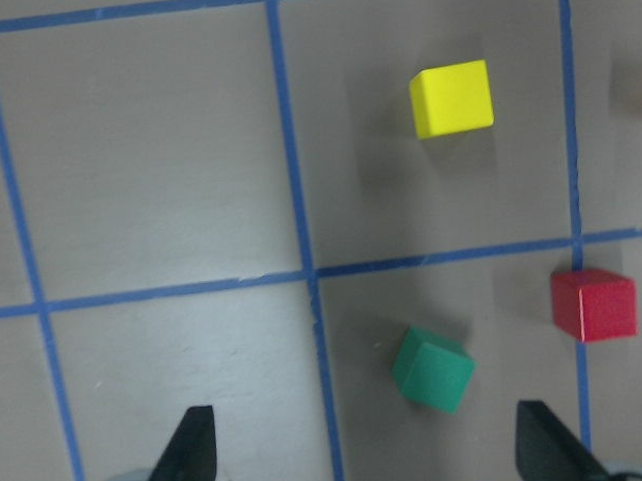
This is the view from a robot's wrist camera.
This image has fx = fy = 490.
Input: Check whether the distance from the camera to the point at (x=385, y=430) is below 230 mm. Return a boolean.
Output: false
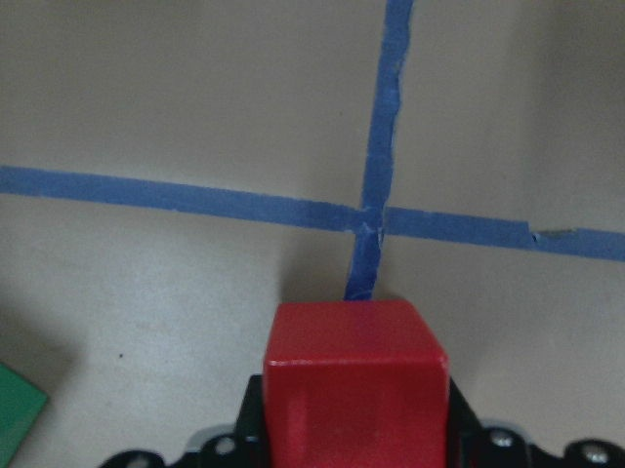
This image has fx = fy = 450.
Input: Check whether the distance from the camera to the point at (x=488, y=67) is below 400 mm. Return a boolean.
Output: true
